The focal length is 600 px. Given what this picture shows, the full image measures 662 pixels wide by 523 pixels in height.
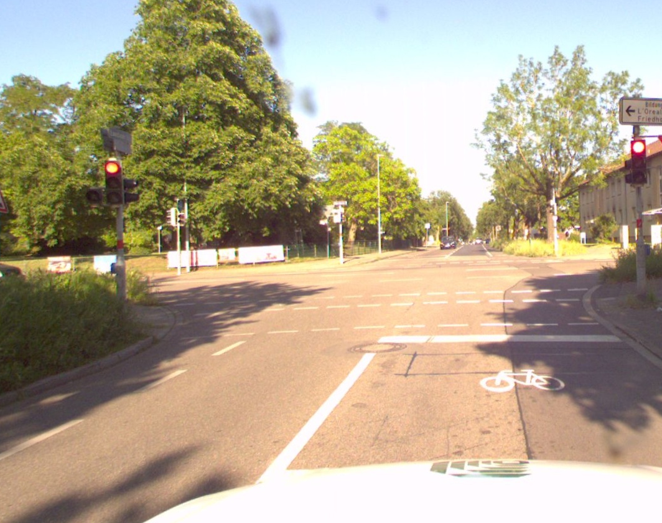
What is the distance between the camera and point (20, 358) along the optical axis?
797cm

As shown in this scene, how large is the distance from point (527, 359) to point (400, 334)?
267 cm

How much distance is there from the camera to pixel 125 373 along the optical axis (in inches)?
329

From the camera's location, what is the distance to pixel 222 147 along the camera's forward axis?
110ft

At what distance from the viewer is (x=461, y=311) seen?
11.2m

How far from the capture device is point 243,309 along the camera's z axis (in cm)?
1446

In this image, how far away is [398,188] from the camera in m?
58.8

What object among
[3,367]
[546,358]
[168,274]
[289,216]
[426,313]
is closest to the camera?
[546,358]

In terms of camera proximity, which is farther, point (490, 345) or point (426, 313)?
point (426, 313)

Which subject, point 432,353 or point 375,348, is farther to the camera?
point 375,348

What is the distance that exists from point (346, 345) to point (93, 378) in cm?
304

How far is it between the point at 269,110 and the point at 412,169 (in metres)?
19.8

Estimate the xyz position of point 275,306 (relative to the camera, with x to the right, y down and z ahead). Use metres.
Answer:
(-1.09, 0.99, 14.43)

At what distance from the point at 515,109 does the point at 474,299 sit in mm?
29956

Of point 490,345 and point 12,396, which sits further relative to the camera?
point 490,345

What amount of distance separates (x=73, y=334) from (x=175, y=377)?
1.80m

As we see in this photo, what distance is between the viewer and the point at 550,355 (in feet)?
22.9

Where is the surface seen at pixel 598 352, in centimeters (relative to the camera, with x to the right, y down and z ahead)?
(333, 114, 704)

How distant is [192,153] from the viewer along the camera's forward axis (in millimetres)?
33853

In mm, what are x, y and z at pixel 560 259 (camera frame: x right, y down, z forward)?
(11391, -46, 28216)

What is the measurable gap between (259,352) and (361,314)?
3380mm

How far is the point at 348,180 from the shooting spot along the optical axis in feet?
192

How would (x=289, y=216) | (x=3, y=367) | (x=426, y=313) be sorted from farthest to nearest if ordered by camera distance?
(x=289, y=216) > (x=426, y=313) > (x=3, y=367)
